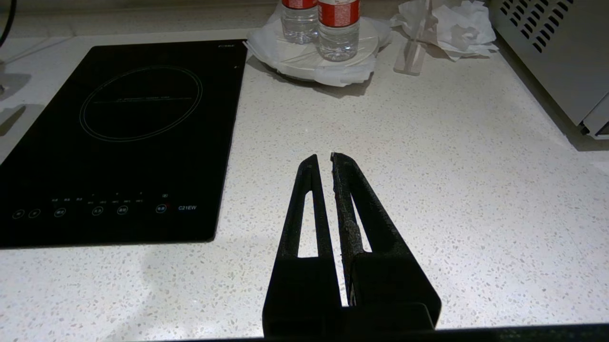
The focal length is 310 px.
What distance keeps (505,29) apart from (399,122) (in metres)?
0.287

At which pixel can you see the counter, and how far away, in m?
[452,166], 0.400 m

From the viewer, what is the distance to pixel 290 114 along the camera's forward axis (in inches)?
18.52

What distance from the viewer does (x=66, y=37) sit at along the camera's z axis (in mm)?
631

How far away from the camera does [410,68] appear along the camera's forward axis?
525mm

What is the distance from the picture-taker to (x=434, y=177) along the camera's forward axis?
39.1cm

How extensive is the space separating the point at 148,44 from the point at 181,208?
0.408 metres

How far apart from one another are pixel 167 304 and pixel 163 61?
443 millimetres

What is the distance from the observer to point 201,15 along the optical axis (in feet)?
2.031

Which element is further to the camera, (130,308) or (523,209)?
(523,209)

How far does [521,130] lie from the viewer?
43.9cm

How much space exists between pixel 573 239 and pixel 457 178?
0.433ft

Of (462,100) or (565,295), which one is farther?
(462,100)

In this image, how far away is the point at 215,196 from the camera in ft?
1.237

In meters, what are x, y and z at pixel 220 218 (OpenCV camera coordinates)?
(-0.101, 0.053, 0.361)

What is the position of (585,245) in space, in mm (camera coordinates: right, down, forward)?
(302, 78, 331)

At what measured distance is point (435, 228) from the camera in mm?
346

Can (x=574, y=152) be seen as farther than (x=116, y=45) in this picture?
No
